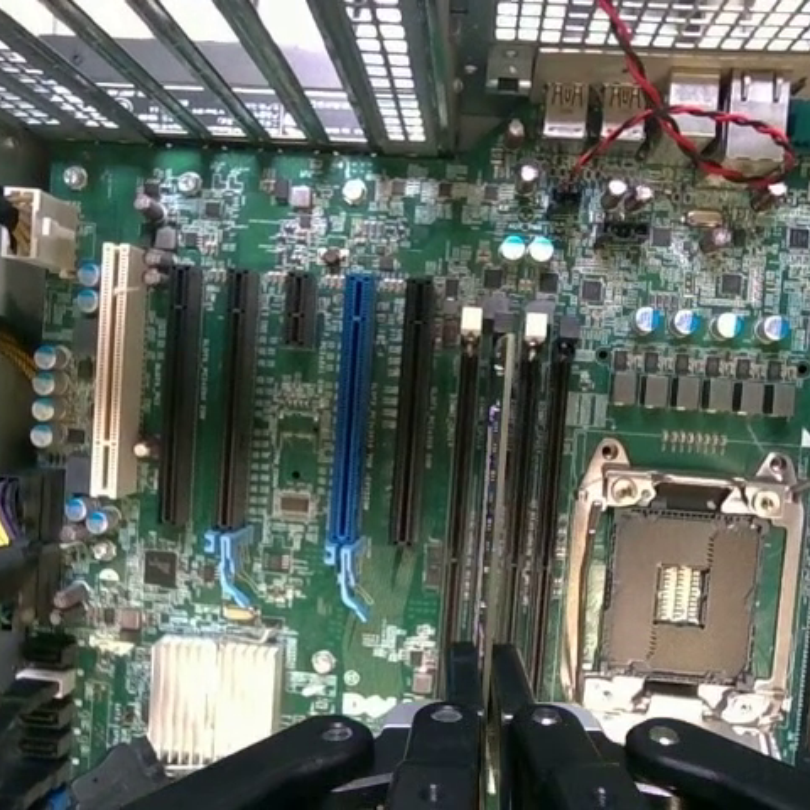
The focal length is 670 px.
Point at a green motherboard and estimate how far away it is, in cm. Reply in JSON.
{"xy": [313, 422], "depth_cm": 23.4}
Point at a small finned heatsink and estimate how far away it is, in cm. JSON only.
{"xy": [220, 692], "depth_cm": 23.0}
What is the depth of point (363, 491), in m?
0.232
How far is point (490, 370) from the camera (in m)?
0.226
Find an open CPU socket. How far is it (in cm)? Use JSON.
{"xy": [684, 583], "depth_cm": 22.6}
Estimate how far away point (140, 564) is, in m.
0.240
